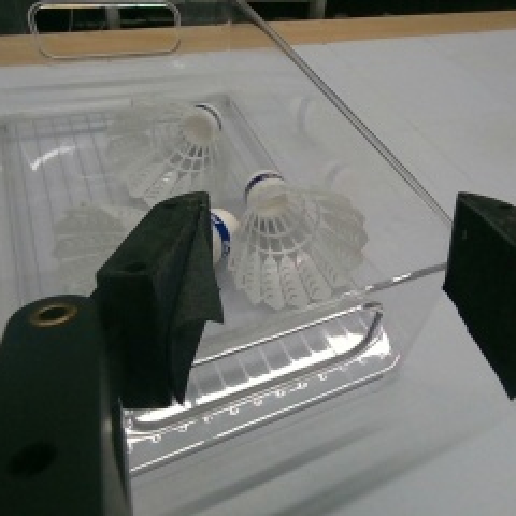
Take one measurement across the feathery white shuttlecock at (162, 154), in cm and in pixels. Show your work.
Actual span: about 6.2 cm
Endpoints: (108, 154), (218, 154)
Apparent span = 218 - 108 = 110 px
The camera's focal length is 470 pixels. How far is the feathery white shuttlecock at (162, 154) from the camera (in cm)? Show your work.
Depth = focal length * actual span / apparent span = 470 * 6.2 / 110 = 26.5 cm
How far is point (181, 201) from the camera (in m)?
0.103
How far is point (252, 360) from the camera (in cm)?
14.4
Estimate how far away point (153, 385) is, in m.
0.081
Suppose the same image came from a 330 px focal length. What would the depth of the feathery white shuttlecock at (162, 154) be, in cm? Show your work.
Depth = focal length * actual span / apparent span = 330 * 6.2 / 110 = 18.6 cm
